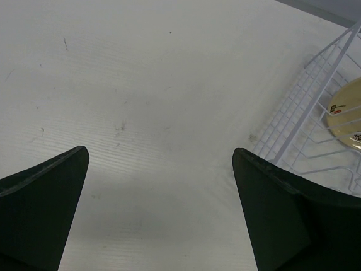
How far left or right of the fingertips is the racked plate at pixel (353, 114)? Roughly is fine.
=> right by 28 centimetres
